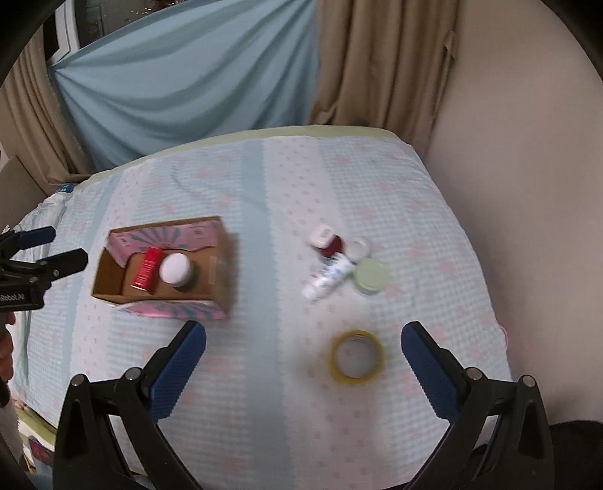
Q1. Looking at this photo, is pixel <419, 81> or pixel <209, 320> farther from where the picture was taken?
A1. Pixel <419, 81>.

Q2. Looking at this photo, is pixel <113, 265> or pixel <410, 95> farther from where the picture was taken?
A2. Pixel <410, 95>.

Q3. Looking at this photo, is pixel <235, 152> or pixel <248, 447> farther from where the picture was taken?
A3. Pixel <235, 152>.

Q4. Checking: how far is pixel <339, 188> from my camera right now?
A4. 593 mm.

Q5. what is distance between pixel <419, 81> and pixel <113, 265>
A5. 1149 mm.

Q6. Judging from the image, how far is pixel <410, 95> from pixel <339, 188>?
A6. 564 mm.

